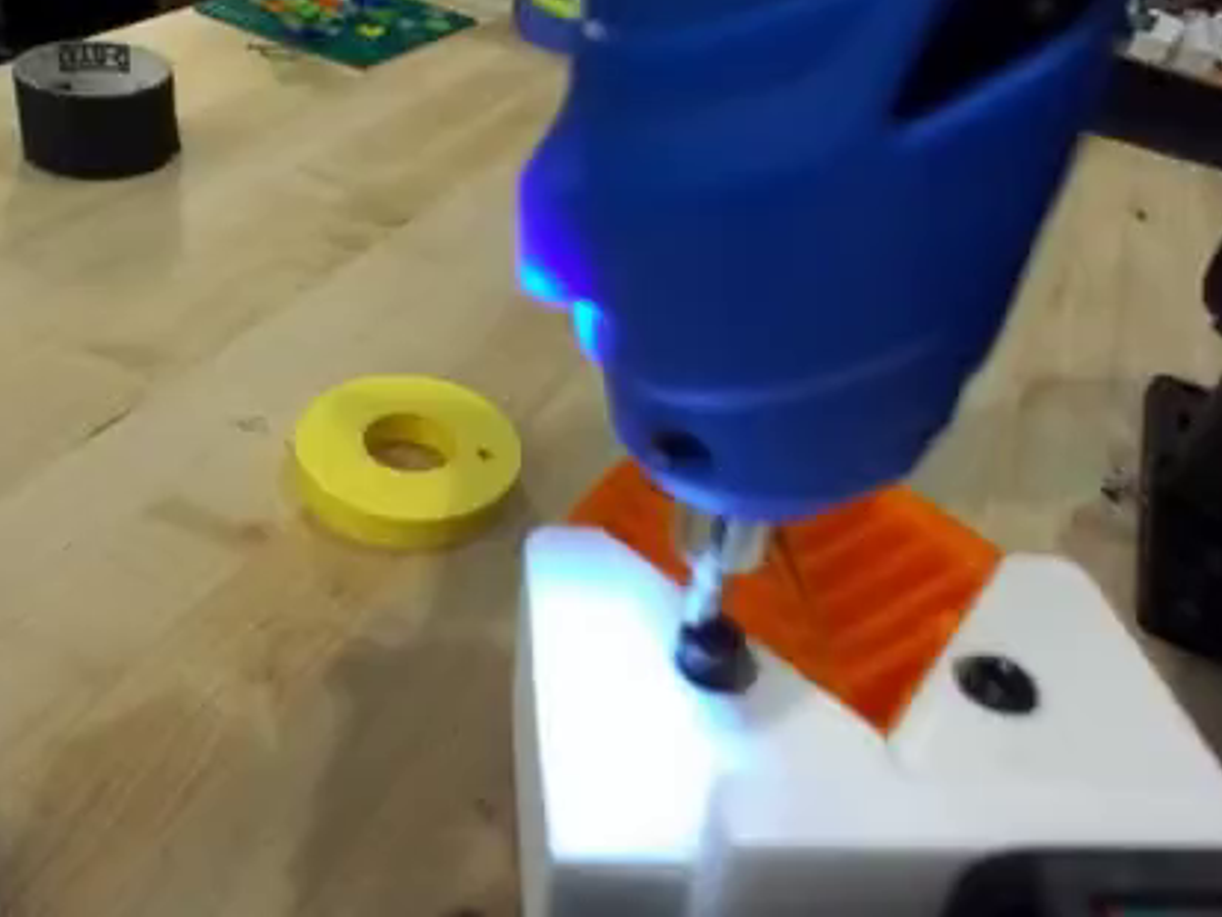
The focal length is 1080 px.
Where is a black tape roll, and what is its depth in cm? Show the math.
Location: (93, 87)
Edges: (19, 109), (173, 109)
Span in pixels = 173 − 19 = 154 px
Actual span ≈ 8.0 cm
Distance from the camera = focal length × actual span / span in pixels = 1080 × 8.0 / 154 = 56.1 cm
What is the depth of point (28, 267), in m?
0.52
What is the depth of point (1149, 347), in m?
0.60
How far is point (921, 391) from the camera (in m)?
0.12
